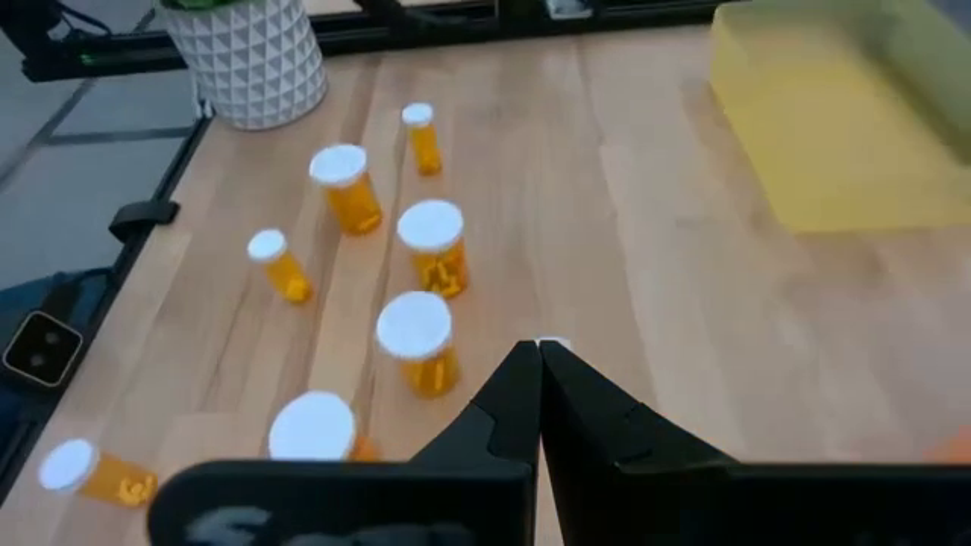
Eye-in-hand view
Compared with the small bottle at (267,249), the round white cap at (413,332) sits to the right in the photo.
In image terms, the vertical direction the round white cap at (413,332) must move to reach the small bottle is up.
